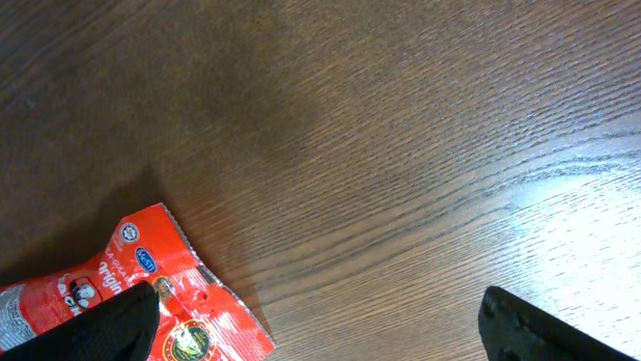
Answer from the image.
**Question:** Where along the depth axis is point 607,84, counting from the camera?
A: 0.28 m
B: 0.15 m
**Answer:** B

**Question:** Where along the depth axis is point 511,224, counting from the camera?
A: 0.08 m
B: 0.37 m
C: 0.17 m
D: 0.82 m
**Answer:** C

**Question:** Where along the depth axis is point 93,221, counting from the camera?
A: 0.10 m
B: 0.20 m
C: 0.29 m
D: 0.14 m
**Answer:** B

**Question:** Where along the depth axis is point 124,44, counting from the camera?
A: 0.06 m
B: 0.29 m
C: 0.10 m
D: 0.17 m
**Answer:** D

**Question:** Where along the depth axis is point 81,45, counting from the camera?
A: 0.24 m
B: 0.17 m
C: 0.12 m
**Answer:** B

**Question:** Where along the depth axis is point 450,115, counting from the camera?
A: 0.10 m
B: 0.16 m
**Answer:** B

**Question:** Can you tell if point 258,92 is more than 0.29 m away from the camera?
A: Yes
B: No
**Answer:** B

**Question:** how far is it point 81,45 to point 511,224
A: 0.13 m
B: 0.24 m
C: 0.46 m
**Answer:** B

